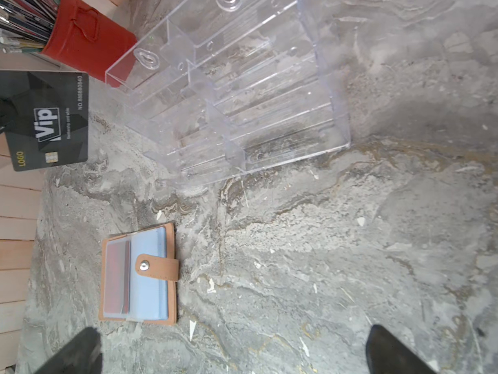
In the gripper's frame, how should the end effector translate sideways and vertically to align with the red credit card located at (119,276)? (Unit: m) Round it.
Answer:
left by 0.16 m, down by 0.18 m
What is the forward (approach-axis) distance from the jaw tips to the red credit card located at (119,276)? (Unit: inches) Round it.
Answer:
9 in
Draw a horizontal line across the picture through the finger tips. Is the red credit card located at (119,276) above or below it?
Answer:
above
